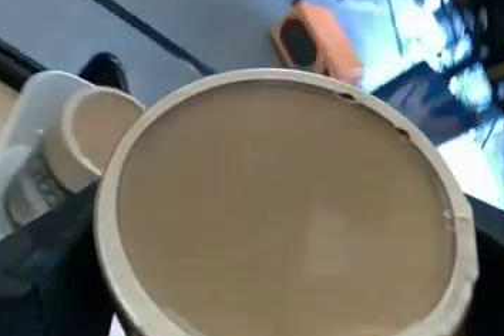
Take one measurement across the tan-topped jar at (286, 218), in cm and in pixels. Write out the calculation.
Physical span: about 6.4 cm
Endpoints: (93, 218), (473, 218)
Span in the image = 473 - 93 = 380 px
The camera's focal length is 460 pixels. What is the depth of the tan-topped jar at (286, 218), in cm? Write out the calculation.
Depth = focal length * physical span / span in the image = 460 * 6.4 / 380 = 7.7 cm
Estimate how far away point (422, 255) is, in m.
0.07
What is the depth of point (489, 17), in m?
1.81
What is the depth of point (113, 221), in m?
0.08
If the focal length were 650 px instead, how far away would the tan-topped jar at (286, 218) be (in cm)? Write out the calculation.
Depth = focal length * physical span / span in the image = 650 * 6.4 / 380 = 10.9 cm
